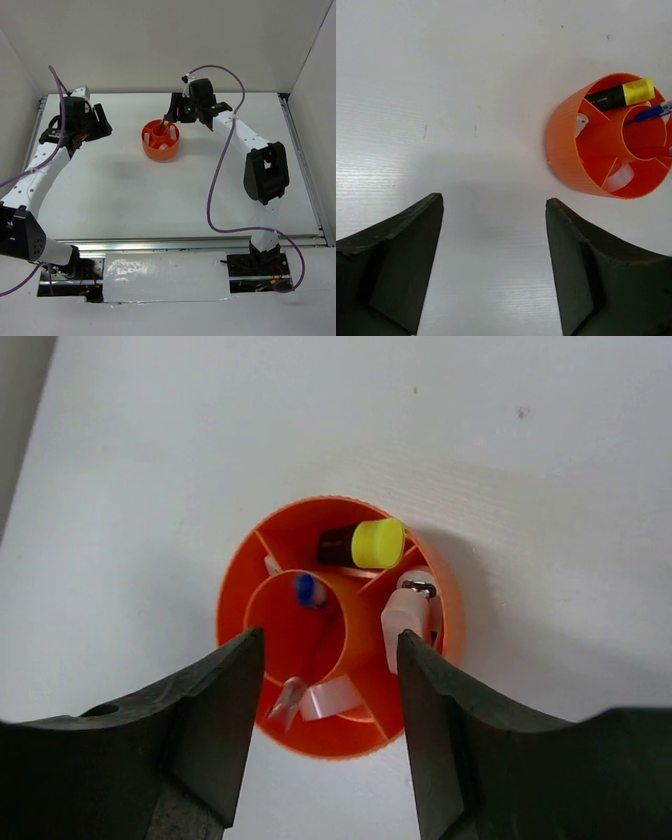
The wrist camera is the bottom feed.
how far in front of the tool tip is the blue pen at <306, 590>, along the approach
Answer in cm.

The blue pen at <306, 590>: 5.7 cm.

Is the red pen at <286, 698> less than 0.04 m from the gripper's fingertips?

no

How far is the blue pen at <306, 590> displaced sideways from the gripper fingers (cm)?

About 1.5 cm left, I think.

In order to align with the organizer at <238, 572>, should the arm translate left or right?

The answer is left.

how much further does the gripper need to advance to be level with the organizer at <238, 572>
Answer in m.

Close to 0.095 m.

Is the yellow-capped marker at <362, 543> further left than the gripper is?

no

